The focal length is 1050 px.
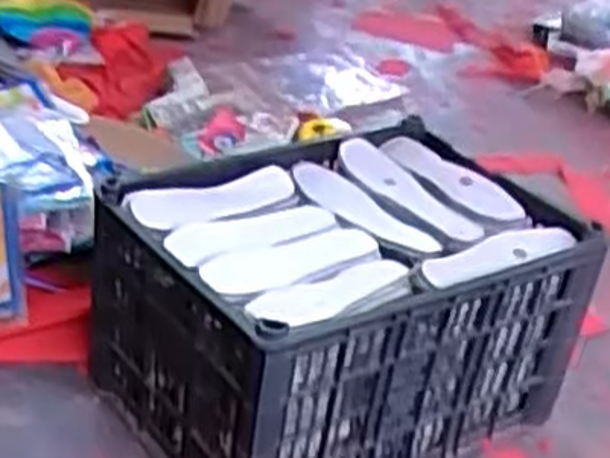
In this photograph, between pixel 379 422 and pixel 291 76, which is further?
pixel 291 76

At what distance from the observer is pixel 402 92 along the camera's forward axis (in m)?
2.286

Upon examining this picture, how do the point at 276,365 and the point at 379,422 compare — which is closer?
the point at 276,365

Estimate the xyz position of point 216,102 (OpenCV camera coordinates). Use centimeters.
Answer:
(-17.4, -24.8, 207.2)

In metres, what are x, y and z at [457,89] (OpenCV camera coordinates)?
(0.325, -0.300, 2.301)

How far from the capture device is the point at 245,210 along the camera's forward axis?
119.6cm

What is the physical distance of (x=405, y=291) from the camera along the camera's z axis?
1.106 meters

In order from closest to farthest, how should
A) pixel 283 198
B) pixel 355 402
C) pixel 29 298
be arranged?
pixel 355 402 → pixel 283 198 → pixel 29 298

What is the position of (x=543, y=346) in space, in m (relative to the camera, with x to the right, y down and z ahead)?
(0.282, 0.139, 1.262)

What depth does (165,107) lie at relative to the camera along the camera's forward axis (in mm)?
2090

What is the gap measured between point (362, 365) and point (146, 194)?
334 mm

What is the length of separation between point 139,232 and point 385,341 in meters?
0.304

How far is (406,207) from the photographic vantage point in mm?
1311

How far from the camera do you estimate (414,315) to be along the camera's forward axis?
3.528 feet

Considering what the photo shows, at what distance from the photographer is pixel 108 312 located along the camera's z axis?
1.274 m

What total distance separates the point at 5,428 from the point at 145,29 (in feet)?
5.795

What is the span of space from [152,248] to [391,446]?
1.154 ft

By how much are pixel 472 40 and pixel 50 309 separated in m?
1.754

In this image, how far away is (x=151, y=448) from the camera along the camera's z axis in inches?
48.33

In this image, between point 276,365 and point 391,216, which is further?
point 391,216

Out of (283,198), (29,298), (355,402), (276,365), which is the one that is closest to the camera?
(276,365)

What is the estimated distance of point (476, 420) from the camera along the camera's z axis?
1273mm

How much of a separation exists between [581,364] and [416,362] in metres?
0.376
